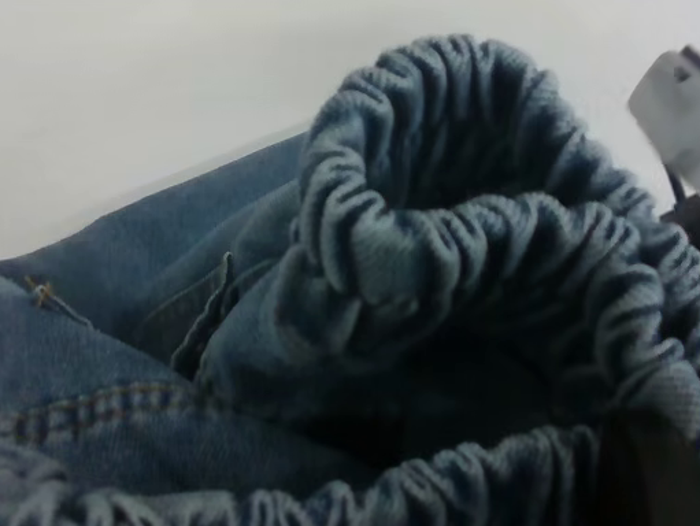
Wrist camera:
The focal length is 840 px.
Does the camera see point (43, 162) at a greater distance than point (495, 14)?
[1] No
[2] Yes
1

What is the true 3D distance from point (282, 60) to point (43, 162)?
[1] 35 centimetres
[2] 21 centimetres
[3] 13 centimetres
3

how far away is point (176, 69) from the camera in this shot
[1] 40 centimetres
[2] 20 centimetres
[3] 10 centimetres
1

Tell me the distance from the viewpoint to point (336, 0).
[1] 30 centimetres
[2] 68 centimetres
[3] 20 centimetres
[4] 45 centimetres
4

